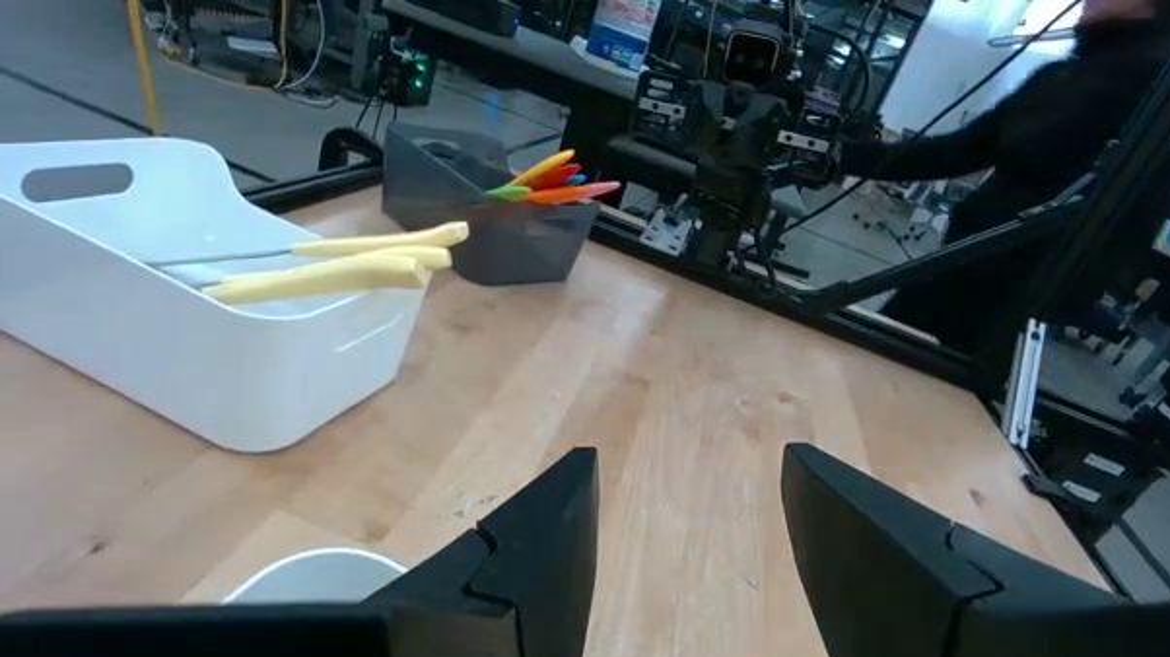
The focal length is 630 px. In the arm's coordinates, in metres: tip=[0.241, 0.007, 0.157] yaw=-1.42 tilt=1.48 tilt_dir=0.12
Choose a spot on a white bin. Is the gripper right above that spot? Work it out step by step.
White bin: pixel (253, 370)
Spot straight below the gripper: below the image
Offset right in the image ≈ -0.144 m
Offset up in the image ≈ 0.153 m
Image right, in the arm's axes = (cos(yaw), sin(yaw)) = (cos(-1.42), sin(-1.42)) = (0.150, -0.989)
Image up, in the arm's axes = (-sin(yaw), cos(yaw)) = (0.989, 0.150)
Move = offset right × image right + offset up × image up = -0.144 × (0.150, -0.989) + 0.153 × (0.989, 0.150) = (0.130, 0.165) m
New position = tip + move = (0.241, 0.007) + (0.130, 0.165) = (0.371, 0.172) m
Length of the move = √(0.130² + 0.165²) = 0.210 m
Lined up (within 0.02 m)? 0.210 ≥ 0.02, so no
